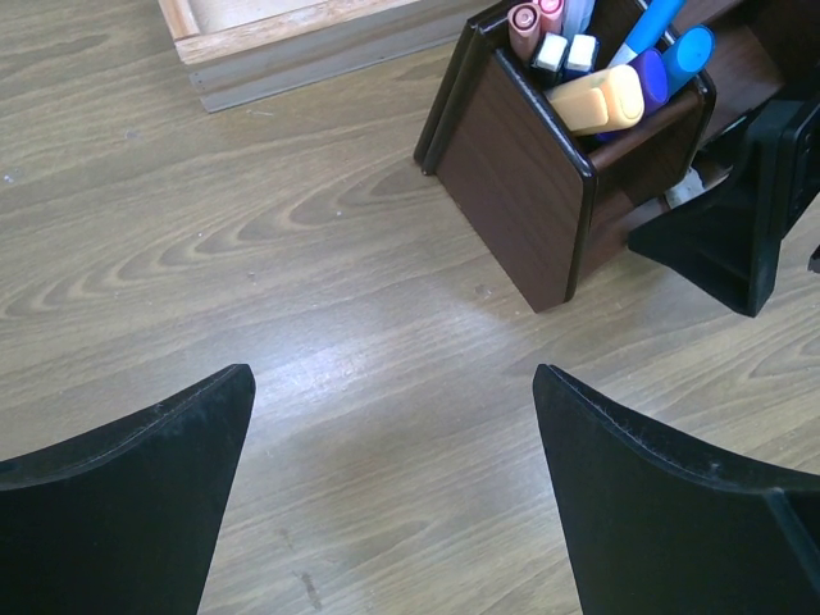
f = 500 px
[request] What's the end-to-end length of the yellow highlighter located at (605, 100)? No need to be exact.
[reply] 0.03 m
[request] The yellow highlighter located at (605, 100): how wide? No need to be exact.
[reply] 0.02 m
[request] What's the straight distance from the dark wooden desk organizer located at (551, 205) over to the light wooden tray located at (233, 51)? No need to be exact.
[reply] 0.21 m
